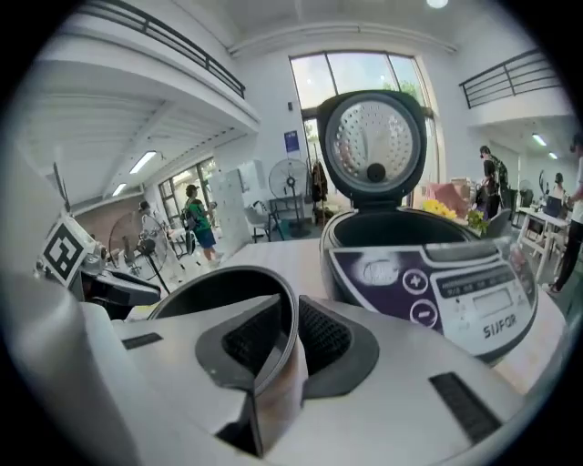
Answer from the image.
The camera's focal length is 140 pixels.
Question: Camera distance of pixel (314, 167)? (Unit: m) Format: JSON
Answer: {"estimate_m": 2.73}

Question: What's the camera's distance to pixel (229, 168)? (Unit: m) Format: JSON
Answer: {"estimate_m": 3.21}

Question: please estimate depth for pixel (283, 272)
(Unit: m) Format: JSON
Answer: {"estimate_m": 0.45}

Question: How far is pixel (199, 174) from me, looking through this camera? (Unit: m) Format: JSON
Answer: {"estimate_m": 3.66}

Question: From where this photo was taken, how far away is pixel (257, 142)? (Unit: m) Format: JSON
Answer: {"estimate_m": 2.86}

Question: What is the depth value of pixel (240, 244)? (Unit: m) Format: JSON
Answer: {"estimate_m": 3.38}

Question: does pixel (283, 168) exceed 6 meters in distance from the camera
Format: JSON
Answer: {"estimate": false}

